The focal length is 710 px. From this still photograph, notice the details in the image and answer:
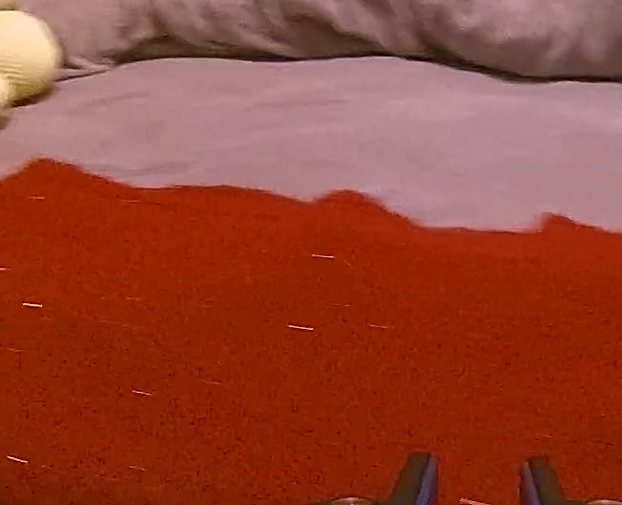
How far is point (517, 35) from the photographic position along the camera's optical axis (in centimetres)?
76.9

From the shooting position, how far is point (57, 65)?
2.669ft

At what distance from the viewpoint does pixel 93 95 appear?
795mm

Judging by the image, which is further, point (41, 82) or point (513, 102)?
point (41, 82)

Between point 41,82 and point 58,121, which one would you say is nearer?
point 58,121

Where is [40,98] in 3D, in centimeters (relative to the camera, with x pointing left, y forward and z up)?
(32.9, 79.8, 18.4)

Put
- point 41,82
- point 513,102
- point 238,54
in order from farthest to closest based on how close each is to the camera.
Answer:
point 238,54, point 41,82, point 513,102

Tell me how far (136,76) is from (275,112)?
27.1cm

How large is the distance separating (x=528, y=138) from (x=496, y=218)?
0.174m

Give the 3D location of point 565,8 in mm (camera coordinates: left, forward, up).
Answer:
(-282, 757, 290)

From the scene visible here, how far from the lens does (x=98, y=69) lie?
0.903 metres

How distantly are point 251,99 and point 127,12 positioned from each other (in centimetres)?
32.2

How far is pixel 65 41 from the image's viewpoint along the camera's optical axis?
2.920 ft

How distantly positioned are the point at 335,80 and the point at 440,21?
15.6cm

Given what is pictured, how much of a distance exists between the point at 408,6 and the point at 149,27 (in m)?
0.351

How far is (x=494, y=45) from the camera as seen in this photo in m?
0.780

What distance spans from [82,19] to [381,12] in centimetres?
40.1

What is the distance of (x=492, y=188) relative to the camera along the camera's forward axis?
484 mm

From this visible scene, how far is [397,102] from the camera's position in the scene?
2.216 ft

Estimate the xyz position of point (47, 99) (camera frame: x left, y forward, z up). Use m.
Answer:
(0.317, 0.790, 0.179)

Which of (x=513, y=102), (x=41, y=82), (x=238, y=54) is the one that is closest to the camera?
(x=513, y=102)

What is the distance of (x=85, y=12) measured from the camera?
900 mm
